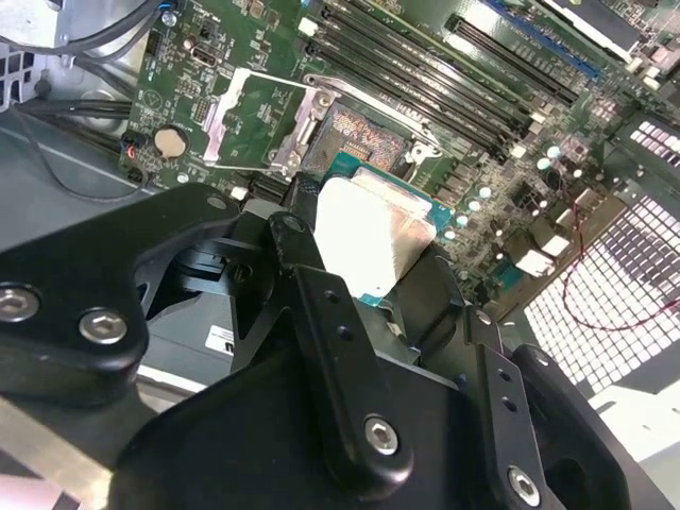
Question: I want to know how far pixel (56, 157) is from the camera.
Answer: Approximately 27.9 cm.

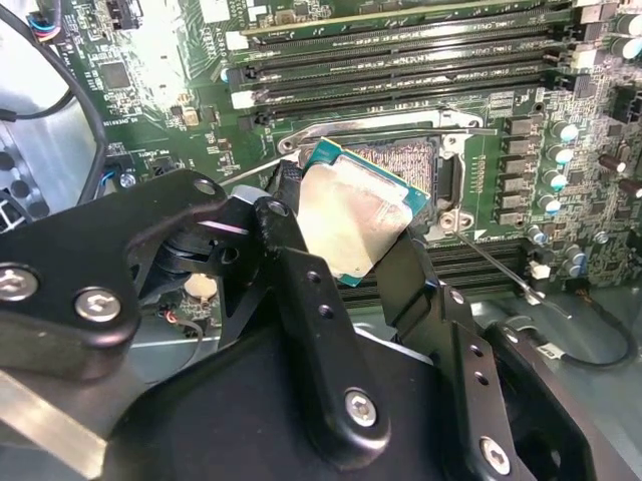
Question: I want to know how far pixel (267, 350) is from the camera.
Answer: Approximately 7.2 cm.

